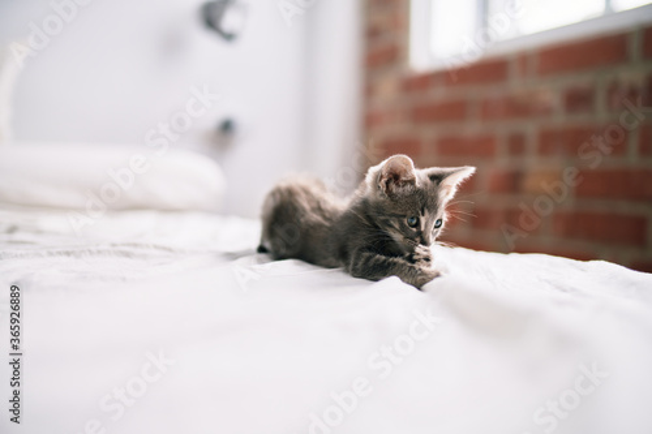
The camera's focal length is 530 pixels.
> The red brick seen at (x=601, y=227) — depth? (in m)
~1.063 m
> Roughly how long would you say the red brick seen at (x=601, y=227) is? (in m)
~0.186 m
